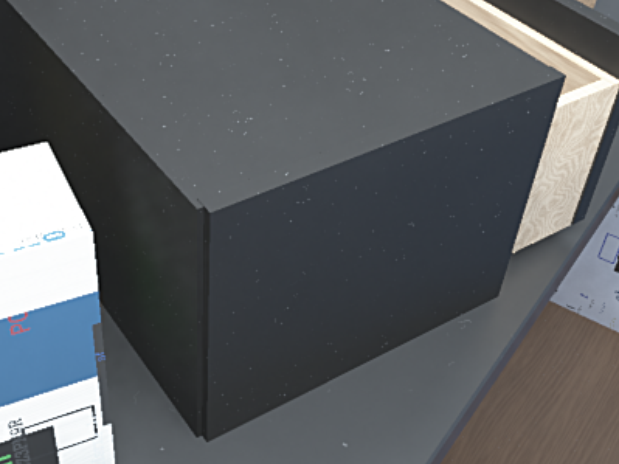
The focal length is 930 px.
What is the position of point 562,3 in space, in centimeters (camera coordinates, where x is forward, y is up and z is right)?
(63.7, 15.2, 16.7)

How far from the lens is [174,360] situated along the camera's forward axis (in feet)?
1.742

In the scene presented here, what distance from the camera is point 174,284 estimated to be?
488 millimetres

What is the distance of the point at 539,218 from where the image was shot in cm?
66.7

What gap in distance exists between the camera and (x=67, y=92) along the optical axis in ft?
1.727

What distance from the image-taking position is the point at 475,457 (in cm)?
164.5

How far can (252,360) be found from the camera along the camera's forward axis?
52.1 cm

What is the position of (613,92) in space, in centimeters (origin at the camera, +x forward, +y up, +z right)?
(62.4, 9.1, 19.6)

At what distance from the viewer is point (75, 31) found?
0.540 m

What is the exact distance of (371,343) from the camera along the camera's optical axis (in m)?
0.591

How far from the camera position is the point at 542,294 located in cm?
66.3
